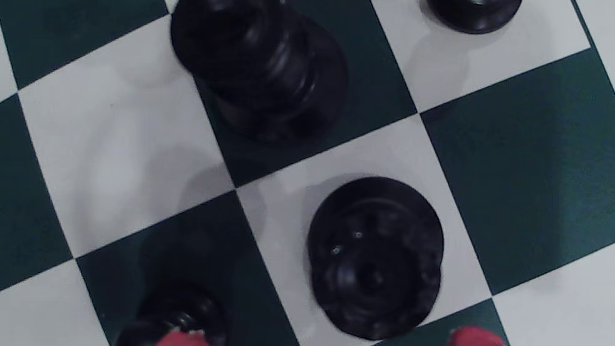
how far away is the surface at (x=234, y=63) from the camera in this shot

From the viewpoint of this photo, the surface at (x=234, y=63) is 95 millimetres away.

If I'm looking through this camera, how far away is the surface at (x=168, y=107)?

The estimated depth of the surface at (x=168, y=107) from the camera is 148 millimetres.

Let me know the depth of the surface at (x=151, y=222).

The distance between the lens and the surface at (x=151, y=222) is 148 millimetres.

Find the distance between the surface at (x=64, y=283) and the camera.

In camera coordinates, the surface at (x=64, y=283) has a depth of 150 millimetres.

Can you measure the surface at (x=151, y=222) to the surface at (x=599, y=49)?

The actual distance between the surface at (x=151, y=222) and the surface at (x=599, y=49) is close to 93 millimetres.

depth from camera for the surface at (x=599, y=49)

The surface at (x=599, y=49) is at a depth of 139 millimetres.

